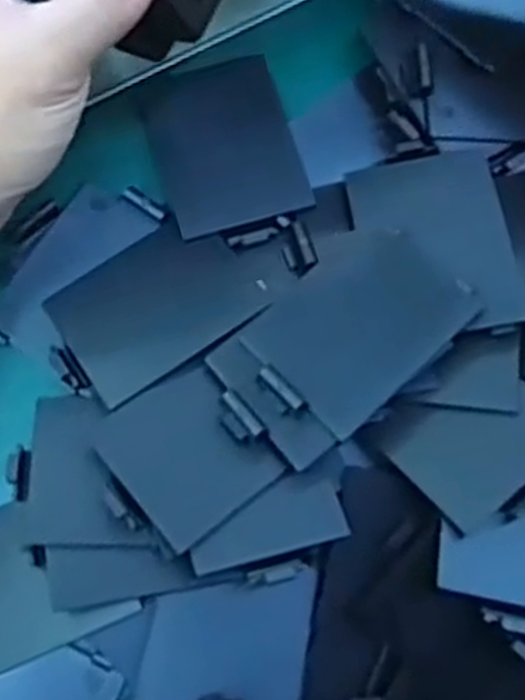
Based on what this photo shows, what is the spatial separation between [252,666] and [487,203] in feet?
0.52

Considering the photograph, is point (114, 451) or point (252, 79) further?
point (252, 79)

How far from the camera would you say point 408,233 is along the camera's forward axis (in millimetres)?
305

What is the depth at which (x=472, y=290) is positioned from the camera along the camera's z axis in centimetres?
29.7

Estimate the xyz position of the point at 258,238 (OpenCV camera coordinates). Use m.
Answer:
(-0.002, -0.036, 0.311)

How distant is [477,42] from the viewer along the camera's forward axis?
32.4cm

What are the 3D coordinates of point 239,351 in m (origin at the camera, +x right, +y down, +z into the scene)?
(-0.007, 0.000, 0.297)

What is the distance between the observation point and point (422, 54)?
31.3 cm

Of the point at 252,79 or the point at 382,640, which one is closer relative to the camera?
the point at 382,640

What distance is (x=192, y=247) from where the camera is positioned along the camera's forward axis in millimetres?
311

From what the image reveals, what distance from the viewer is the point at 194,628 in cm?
29.2

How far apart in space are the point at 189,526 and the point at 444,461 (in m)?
0.08

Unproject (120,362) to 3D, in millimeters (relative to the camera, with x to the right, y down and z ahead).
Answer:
(-45, 4, 299)

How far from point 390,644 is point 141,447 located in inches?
3.55

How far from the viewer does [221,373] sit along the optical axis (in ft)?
0.97

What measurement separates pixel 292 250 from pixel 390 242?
0.03 meters

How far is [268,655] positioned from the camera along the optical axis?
0.29 m

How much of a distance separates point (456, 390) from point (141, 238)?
11.1cm

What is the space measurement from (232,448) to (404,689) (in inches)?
3.27

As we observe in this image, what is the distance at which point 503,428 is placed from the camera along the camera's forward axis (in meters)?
0.29

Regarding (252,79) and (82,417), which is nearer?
(82,417)
